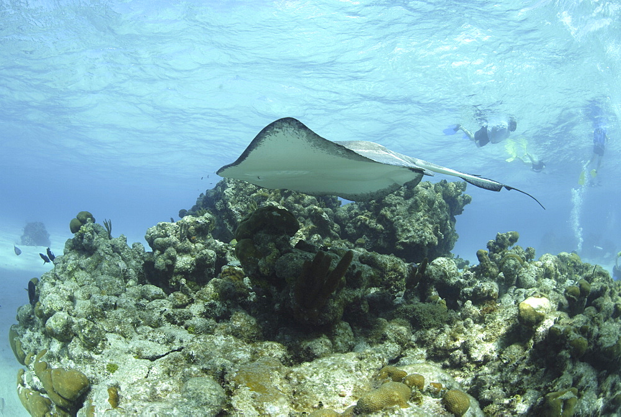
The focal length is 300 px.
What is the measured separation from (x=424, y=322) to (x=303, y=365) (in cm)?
191

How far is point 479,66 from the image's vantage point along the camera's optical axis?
17.6 m

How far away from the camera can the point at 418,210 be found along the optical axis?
705 centimetres

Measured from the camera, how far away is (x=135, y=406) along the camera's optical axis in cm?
252

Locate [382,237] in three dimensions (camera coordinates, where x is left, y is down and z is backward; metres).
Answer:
(-1.60, 0.64, -6.61)

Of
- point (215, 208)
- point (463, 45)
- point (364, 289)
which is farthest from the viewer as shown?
point (463, 45)

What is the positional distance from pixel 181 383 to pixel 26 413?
1131 centimetres

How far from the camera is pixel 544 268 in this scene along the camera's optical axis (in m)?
7.12

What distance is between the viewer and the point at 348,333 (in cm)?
361

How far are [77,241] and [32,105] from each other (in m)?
28.8

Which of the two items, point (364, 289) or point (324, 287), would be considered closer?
point (324, 287)

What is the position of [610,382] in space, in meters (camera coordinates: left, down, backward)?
(-2.94, 1.70, -2.90)

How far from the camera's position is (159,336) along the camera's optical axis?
341cm

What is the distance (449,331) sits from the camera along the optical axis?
3838mm

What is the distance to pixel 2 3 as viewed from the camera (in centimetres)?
1499

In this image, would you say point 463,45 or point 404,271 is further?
point 463,45

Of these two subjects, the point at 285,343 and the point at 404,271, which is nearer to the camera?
the point at 285,343

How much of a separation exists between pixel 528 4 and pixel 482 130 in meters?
11.4

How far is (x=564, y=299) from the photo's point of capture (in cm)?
433

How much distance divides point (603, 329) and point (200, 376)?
4.02m

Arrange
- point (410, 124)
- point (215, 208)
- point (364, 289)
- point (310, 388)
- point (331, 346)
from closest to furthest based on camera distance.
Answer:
point (310, 388) → point (331, 346) → point (364, 289) → point (215, 208) → point (410, 124)

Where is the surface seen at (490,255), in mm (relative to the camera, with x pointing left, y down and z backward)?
(-4559, 1177, -7473)

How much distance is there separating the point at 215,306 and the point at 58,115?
3447 cm
